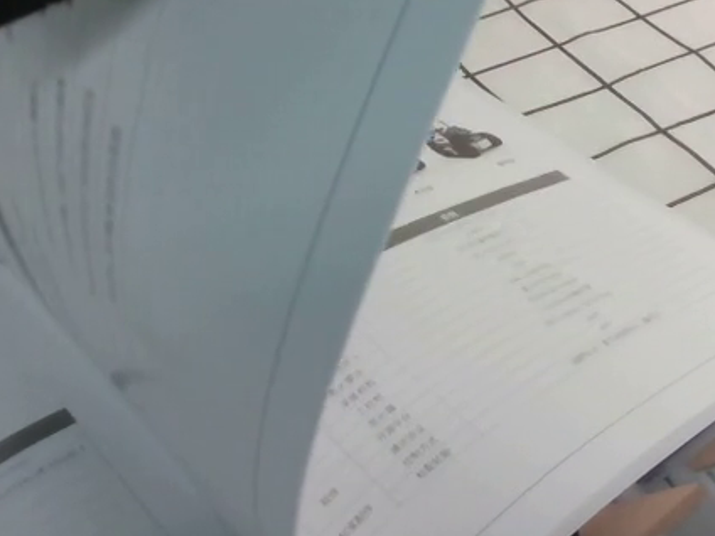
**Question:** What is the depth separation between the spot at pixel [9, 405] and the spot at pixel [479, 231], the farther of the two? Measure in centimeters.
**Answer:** The spot at pixel [479, 231] is 10.6 cm farther back.

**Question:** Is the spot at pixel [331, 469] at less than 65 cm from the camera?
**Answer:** Yes

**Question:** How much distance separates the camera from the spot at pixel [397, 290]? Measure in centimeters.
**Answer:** Depth: 38.4 cm.

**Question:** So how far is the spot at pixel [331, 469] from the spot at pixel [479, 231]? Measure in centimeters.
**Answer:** roughly 14.0 cm

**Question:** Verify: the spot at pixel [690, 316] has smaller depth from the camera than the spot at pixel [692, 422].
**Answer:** No

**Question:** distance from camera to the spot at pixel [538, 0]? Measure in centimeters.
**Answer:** Around 59.9 cm.

